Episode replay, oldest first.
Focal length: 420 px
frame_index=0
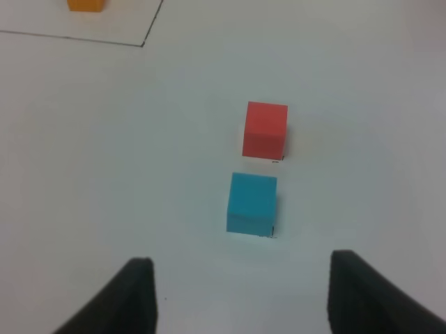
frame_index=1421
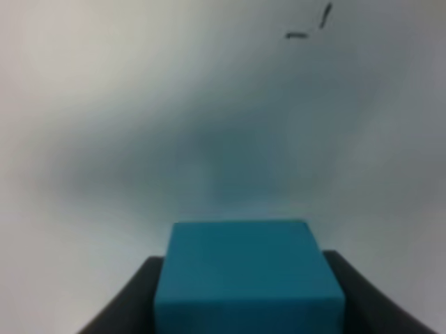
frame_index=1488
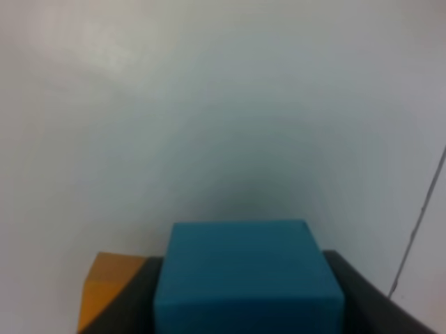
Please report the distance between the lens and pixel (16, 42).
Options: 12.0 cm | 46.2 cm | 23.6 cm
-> 23.6 cm
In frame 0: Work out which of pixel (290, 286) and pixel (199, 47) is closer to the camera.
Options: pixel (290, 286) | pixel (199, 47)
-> pixel (290, 286)
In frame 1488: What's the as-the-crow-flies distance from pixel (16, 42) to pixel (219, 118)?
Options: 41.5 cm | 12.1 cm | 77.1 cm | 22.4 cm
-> 12.1 cm
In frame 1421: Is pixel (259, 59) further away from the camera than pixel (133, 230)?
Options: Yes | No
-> No
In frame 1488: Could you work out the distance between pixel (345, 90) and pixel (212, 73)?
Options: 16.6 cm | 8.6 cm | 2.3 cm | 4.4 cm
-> 8.6 cm
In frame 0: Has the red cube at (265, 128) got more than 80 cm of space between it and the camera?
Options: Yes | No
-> No
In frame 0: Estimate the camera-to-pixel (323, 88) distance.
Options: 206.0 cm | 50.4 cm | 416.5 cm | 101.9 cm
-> 50.4 cm
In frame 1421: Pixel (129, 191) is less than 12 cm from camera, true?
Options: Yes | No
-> No
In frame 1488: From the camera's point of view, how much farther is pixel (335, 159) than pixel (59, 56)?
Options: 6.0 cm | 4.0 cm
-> 4.0 cm
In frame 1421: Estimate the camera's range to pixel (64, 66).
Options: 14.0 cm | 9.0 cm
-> 14.0 cm
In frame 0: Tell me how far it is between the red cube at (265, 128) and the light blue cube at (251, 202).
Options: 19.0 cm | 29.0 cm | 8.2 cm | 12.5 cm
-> 8.2 cm
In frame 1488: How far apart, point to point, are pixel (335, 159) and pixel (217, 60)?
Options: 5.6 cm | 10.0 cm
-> 10.0 cm
